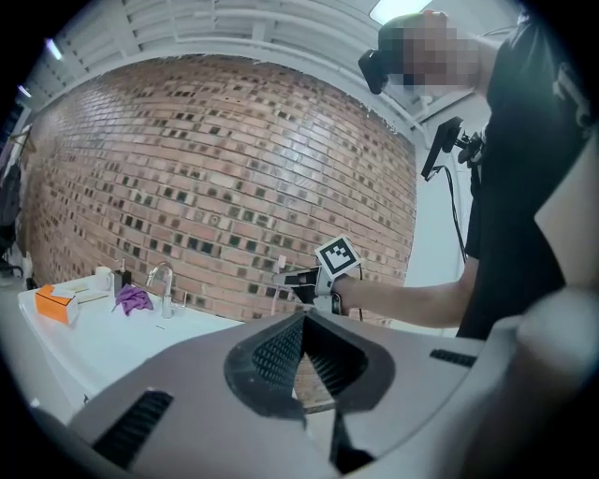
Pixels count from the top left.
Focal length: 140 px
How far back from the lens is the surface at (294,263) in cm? 64.9
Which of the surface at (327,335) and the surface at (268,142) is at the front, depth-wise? surface at (327,335)
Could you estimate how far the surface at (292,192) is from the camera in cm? 65.2
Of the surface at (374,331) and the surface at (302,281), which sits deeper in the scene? surface at (302,281)
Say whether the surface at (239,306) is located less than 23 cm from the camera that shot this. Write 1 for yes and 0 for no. 0
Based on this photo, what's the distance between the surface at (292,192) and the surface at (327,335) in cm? 64.4
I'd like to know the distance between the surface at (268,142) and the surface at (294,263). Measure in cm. 61.7
